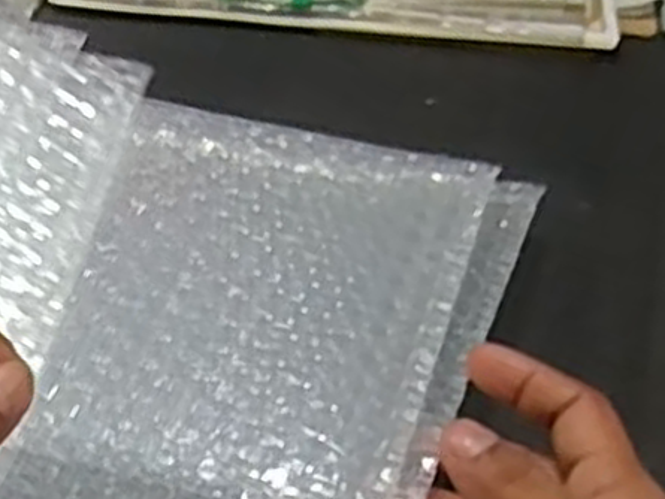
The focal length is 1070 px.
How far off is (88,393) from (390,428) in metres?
0.106

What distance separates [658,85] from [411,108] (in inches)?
4.76

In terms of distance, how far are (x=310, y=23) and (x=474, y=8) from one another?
85 mm

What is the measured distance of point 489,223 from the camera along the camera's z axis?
1.402ft

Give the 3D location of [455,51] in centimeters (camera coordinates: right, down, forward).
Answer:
(6.1, -10.1, 56.1)

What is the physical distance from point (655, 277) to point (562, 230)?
42 mm

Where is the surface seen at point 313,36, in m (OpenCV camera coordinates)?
(-0.011, -0.111, 0.567)

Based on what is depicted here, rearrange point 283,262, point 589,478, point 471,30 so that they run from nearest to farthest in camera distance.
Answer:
point 589,478
point 283,262
point 471,30

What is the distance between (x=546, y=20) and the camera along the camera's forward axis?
564 millimetres

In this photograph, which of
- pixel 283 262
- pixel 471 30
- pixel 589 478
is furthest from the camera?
pixel 471 30

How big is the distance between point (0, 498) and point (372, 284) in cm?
14.9

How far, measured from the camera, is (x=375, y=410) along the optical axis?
13.84 inches

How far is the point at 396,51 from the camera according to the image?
22.13 inches

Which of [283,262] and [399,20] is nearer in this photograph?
[283,262]

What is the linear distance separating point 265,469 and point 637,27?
1.135ft

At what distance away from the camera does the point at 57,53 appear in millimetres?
454

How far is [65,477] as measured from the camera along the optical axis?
350 millimetres

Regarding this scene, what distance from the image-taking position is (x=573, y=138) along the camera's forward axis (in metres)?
0.514

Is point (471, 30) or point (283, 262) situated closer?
point (283, 262)

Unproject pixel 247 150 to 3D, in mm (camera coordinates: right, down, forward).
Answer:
(-35, -41, 439)

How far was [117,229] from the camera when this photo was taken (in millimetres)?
408

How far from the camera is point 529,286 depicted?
0.448m
